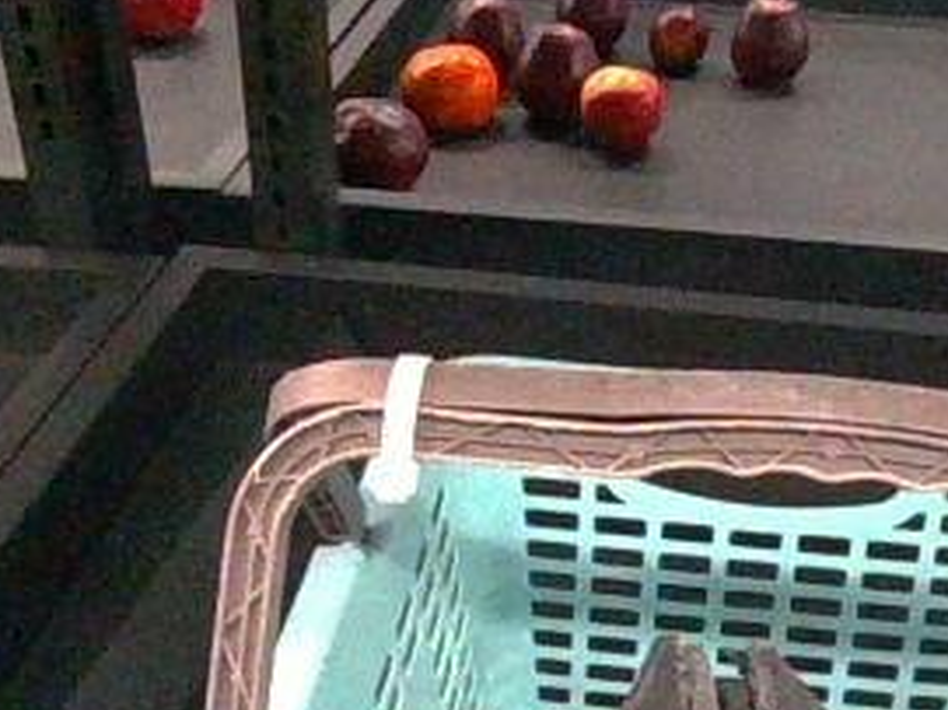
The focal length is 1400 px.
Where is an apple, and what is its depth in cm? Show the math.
Location: (627, 96)
Opposite edges: (622, 68), (622, 155)
Apparent size = 155 - 68 = 87 px
Physical size ~ 7.4 cm
Distance = focal length * physical size / apparent size = 1400 * 7.4 / 87 = 119.1 cm
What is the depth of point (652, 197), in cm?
113.6
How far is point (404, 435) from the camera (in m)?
0.33
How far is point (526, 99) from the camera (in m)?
1.26
